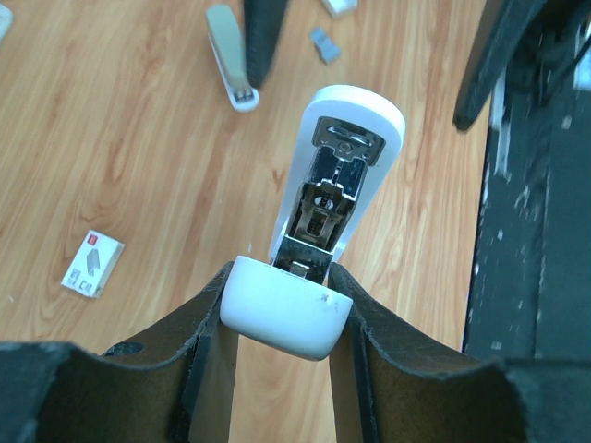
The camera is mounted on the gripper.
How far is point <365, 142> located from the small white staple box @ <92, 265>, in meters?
I'd say 0.311 metres.
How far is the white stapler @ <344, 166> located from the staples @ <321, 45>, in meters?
I'd say 0.362 metres.
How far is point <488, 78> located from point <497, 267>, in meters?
I'd say 0.302 metres.
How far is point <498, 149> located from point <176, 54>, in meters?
I'd say 0.355 metres.
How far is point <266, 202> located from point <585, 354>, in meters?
I'd say 0.327 metres.
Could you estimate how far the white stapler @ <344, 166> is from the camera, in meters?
Depth: 0.120 metres.
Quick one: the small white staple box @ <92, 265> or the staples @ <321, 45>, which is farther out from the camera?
The staples.
